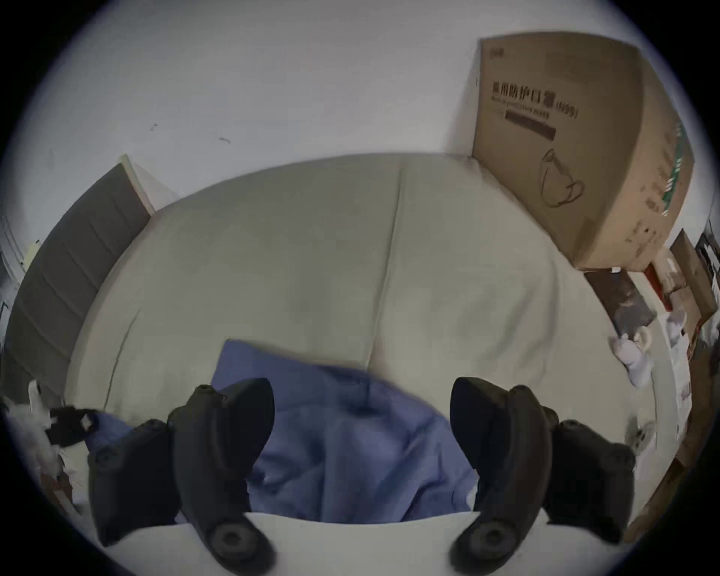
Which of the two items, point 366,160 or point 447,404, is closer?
point 447,404

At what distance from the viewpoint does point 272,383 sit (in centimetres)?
20.9

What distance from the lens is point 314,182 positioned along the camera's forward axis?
0.516 meters

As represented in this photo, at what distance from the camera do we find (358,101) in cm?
51.5

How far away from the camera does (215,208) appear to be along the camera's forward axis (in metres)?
0.513

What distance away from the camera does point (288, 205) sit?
1.467ft

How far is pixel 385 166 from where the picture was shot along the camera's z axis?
1.810ft

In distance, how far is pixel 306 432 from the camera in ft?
0.574

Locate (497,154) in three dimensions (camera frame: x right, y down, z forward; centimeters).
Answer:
(42.4, -41.3, 48.4)

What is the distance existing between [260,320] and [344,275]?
130mm

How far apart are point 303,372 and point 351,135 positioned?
2.414 ft

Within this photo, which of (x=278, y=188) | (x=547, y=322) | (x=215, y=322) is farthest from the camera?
(x=278, y=188)

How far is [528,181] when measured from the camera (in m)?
0.379

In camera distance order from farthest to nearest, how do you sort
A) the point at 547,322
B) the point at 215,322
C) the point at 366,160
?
the point at 366,160
the point at 215,322
the point at 547,322

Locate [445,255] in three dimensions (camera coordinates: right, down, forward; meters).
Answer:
(0.131, -0.051, 0.306)

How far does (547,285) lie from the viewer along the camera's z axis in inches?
10.02

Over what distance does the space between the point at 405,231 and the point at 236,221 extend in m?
0.385

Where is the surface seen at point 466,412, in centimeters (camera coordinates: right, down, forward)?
(5.0, 5.8, 8.2)

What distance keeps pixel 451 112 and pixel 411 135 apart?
17.6 cm

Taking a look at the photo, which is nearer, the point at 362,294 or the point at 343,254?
the point at 362,294

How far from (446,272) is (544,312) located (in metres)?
0.160

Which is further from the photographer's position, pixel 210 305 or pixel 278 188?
pixel 278 188

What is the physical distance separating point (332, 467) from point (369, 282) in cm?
22.4
